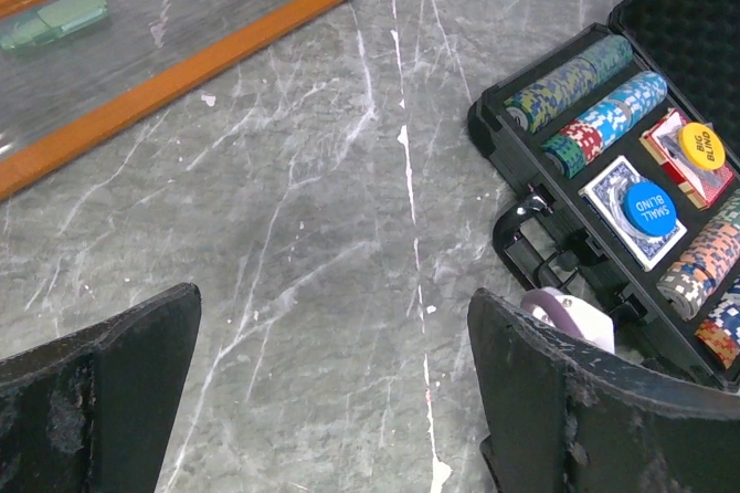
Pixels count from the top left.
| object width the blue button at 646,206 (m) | 0.050 |
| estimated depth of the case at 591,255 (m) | 0.410 |
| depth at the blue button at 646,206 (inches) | 15.9 |
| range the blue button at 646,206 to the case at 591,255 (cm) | 6.2 |
